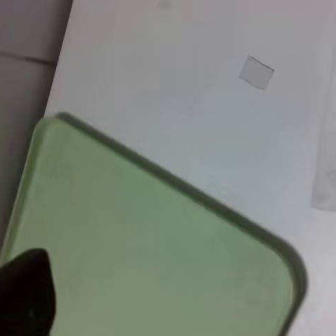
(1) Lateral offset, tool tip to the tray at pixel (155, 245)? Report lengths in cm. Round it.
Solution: left by 6
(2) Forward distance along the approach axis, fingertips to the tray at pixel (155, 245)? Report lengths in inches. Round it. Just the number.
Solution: 10
